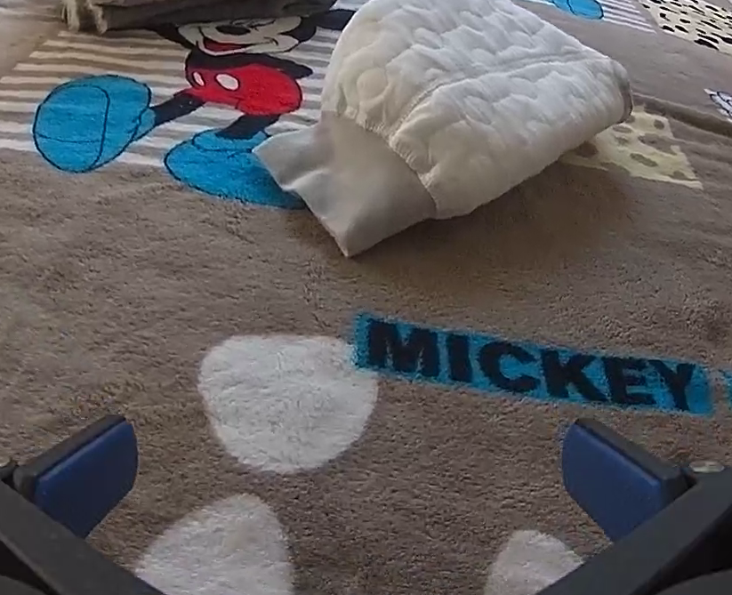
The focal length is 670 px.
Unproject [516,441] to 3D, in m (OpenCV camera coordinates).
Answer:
(0.060, 0.057, 0.255)

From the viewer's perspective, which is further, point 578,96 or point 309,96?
point 309,96

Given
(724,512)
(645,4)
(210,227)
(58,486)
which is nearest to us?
(724,512)

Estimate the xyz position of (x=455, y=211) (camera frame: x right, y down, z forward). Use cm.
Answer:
(4.4, -4.3, 32.5)

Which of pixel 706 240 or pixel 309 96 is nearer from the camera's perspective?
pixel 706 240

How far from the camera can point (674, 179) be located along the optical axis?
0.438 m

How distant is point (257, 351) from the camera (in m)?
0.267

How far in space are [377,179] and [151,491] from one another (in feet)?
0.606

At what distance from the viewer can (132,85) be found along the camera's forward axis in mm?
415

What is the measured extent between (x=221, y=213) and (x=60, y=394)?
128mm

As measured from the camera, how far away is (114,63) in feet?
1.431

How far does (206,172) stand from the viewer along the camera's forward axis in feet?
1.138

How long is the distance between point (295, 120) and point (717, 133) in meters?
0.374

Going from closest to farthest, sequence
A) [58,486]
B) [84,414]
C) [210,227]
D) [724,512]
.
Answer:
[724,512]
[58,486]
[84,414]
[210,227]

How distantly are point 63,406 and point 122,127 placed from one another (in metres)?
0.204

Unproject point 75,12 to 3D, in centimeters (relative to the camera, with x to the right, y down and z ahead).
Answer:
(-23.3, -22.6, 45.9)

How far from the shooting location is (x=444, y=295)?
309 millimetres

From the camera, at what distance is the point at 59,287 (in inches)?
10.69

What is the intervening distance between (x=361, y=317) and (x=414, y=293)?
0.103 ft

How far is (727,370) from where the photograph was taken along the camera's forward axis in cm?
30.1

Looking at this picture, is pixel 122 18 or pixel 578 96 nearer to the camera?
pixel 578 96

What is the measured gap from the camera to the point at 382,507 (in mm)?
228

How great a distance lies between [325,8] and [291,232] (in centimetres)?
32.6
